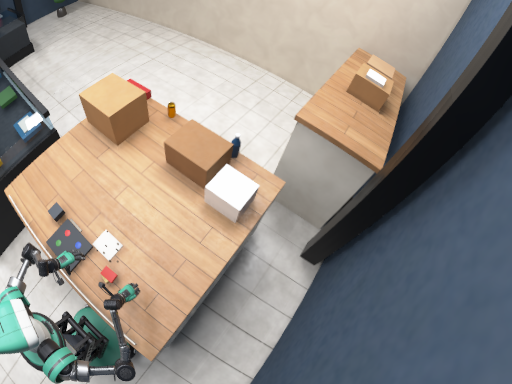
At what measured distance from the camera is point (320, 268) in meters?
2.430

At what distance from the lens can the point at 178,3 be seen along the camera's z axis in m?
3.847

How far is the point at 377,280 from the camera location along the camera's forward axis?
119.1 centimetres

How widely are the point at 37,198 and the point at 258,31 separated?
148.16 inches

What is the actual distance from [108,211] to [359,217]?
1.649 meters

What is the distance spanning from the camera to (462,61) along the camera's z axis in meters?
1.456

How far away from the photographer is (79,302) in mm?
1811

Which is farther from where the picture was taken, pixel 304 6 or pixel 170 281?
pixel 304 6

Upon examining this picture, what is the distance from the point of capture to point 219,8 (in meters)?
3.586

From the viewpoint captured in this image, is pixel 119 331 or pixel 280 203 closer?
pixel 119 331

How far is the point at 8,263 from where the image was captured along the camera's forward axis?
1736mm

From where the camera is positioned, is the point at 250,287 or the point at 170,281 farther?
the point at 250,287

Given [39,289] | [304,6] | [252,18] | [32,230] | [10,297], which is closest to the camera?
[10,297]

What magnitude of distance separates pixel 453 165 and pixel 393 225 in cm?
52.9

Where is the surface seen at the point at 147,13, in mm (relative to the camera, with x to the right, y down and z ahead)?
(-2338, -3846, 4346)

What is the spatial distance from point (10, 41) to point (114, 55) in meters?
2.512

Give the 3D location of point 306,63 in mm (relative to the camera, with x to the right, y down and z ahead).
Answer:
(773, -1967, 3601)

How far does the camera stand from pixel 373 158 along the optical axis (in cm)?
177.3

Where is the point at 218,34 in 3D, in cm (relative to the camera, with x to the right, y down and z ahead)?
(-66.5, -279.1, 400.0)

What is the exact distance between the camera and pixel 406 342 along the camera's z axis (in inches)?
26.54

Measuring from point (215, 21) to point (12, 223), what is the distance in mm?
4235

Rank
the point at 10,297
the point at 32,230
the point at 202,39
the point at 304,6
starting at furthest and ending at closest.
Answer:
the point at 202,39, the point at 304,6, the point at 32,230, the point at 10,297

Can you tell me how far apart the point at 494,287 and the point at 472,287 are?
0.091 metres
